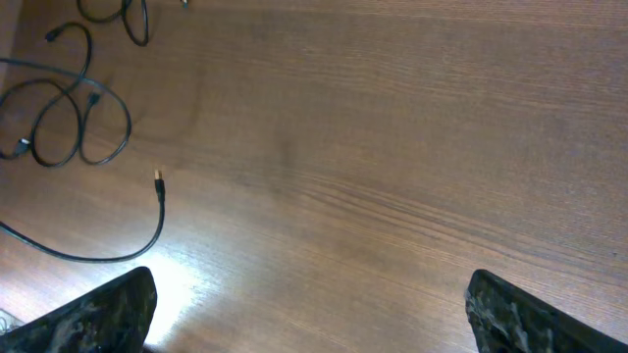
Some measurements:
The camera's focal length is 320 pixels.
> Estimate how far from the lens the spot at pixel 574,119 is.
Somewhere near 35.6 centimeters.
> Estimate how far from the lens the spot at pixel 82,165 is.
Somewhere near 60.6 centimeters.
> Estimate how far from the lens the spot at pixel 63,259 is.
Somewhere near 60.3 centimeters.
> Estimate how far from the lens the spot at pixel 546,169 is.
Somewhere near 36.1 centimeters.
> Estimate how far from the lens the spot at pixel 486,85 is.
Somewhere near 38.9 centimeters.
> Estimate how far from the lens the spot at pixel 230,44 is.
Somewhere near 51.8 centimeters.
